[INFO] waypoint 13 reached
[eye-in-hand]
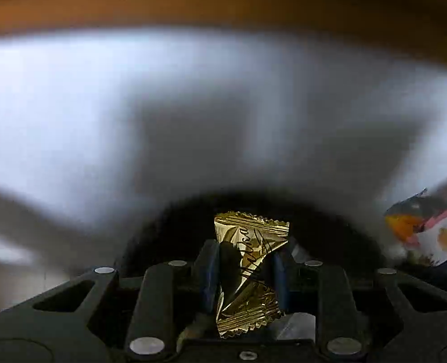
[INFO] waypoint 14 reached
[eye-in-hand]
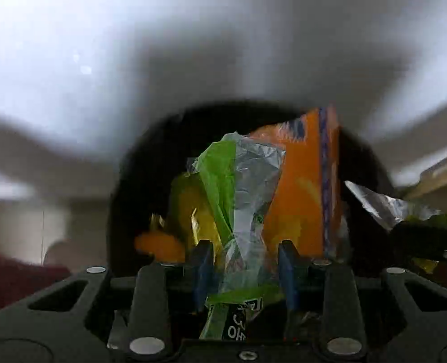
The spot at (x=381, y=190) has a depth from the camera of 31 centimetres.
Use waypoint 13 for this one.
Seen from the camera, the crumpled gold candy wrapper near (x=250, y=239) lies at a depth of 14 centimetres.
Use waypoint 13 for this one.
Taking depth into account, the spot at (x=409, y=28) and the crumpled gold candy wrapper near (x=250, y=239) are 15 centimetres apart.
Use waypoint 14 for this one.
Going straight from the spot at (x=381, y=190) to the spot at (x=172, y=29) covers 25 centimetres.
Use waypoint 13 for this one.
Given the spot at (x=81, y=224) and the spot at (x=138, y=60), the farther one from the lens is the spot at (x=81, y=224).
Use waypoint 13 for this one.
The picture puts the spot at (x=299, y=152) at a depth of 32 centimetres.
